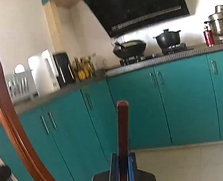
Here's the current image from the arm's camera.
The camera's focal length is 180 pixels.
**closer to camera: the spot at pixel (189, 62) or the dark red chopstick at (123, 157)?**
The dark red chopstick at (123, 157).

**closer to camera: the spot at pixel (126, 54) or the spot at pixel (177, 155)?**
The spot at pixel (177, 155).

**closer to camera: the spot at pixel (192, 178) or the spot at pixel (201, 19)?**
The spot at pixel (192, 178).

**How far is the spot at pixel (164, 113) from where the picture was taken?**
1.37m, roughly.

